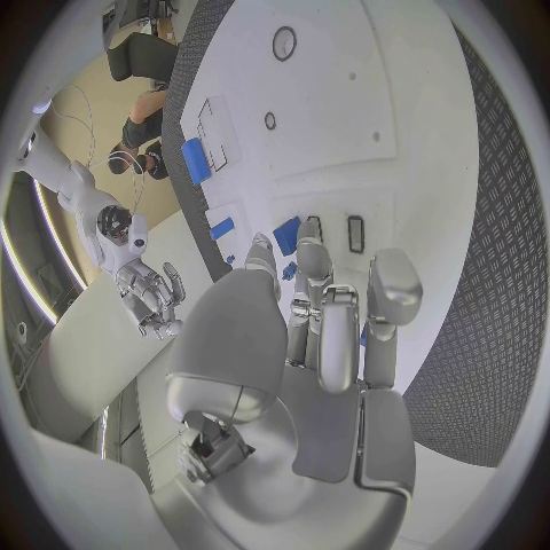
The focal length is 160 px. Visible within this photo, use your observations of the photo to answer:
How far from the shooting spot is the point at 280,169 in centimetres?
11.9

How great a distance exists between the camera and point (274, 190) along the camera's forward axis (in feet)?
0.46

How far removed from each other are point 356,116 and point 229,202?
0.19 metres

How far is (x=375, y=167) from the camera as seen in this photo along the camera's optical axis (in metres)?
0.07

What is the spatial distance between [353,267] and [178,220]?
1581 millimetres

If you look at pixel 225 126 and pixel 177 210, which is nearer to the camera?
pixel 225 126

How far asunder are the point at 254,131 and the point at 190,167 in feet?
0.47

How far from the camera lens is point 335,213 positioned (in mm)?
105

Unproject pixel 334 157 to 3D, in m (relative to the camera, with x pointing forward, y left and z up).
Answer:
(0.084, -0.036, 0.062)

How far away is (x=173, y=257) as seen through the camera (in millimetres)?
1288

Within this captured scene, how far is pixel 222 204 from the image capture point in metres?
0.24

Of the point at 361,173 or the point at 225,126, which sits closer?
the point at 361,173

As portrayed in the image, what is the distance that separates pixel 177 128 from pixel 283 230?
36.7 cm

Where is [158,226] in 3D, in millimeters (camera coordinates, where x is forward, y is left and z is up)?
(1133, 1064, 374)

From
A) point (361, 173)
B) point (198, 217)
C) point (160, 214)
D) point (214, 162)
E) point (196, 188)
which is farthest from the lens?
point (160, 214)

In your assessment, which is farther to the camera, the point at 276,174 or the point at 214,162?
the point at 214,162

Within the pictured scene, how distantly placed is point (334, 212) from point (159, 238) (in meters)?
1.55

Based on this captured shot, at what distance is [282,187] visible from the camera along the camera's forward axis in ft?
0.43

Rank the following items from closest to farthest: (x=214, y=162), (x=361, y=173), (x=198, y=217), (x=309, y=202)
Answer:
(x=361, y=173) → (x=309, y=202) → (x=214, y=162) → (x=198, y=217)

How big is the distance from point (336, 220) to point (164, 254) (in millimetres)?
1560

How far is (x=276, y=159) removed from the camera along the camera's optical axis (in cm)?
11.7

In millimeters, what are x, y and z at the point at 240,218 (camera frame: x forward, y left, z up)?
(203, 51, 66)

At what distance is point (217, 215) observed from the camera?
0.26m
